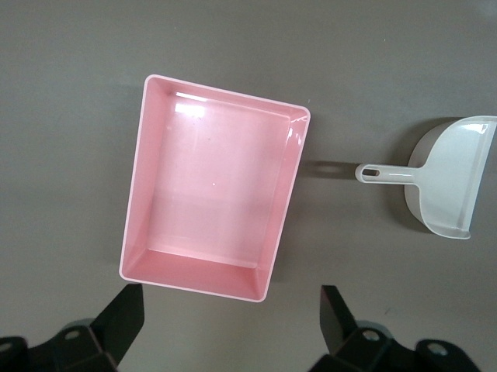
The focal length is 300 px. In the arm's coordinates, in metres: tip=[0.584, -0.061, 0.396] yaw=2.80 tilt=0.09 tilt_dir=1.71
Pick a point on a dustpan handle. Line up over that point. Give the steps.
Dustpan handle: at (392, 172)
Where the gripper would land: (235, 186)
Gap right in the image: about 0.255 m
Gap up in the image: about 0.028 m
Image right, in the arm's axes = (cos(yaw), sin(yaw)) = (cos(2.80), sin(2.80)) = (-0.942, 0.335)
Image up, in the arm's axes = (-sin(yaw), cos(yaw)) = (-0.335, -0.942)
Move = gap right * image right + gap up * image up = 0.255 * (-0.942, 0.335) + 0.028 * (-0.335, -0.942) = (-0.250, 0.059) m
New position = tip + move = (0.584, -0.061) + (-0.250, 0.059) = (0.334, -0.002) m
Length of the move = sqrt((-0.250)^2 + 0.059^2) = 0.257 m
Lined up already (within 0.02 m)? 0.257 >= 0.02, so no
